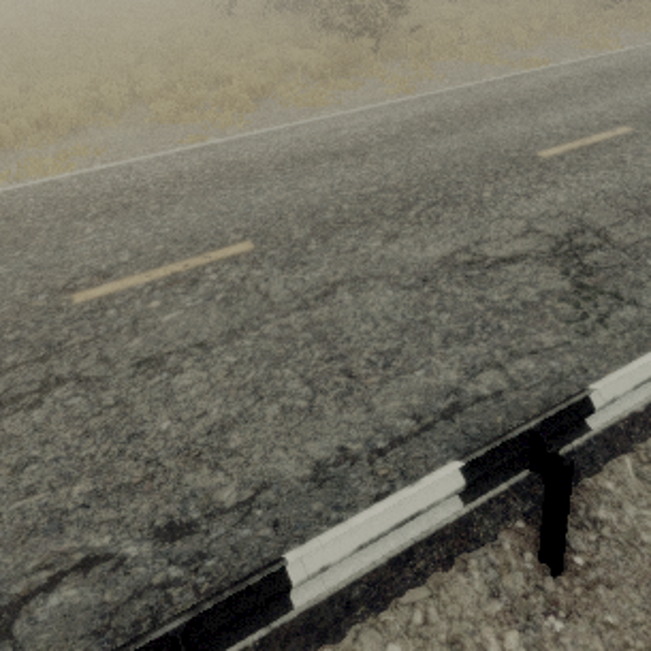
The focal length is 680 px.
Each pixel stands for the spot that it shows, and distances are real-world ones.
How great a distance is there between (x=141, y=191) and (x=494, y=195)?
437 cm

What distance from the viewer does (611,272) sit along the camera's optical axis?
6.31 meters

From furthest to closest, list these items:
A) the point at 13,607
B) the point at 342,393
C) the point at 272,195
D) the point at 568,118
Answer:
the point at 568,118, the point at 272,195, the point at 342,393, the point at 13,607

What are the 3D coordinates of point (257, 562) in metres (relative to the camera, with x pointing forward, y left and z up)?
(4.29, 0.37, -1.29)

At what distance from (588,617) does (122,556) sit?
263 cm

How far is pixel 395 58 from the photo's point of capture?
1447 cm

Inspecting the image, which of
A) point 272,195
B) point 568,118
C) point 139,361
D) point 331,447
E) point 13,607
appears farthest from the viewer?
point 568,118

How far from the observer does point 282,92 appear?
12421 millimetres

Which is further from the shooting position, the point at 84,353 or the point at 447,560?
the point at 84,353

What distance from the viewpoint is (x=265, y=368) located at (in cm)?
556

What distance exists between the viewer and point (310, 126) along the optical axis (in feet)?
34.1

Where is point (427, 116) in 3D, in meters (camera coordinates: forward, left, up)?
(10.33, -1.63, 3.33)

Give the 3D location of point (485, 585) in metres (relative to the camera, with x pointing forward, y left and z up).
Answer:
(4.19, -0.92, -1.42)

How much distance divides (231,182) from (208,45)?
7825 millimetres

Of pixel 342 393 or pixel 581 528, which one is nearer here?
pixel 581 528

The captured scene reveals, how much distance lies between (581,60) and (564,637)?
39.0 feet

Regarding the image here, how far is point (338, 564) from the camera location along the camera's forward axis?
3.64 metres

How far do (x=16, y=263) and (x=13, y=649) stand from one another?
4223 mm

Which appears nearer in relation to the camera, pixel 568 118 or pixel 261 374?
pixel 261 374

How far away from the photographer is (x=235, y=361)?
5.64m

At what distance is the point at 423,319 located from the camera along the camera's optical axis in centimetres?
593

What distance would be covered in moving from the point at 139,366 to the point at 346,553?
109 inches

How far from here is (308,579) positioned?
3459mm
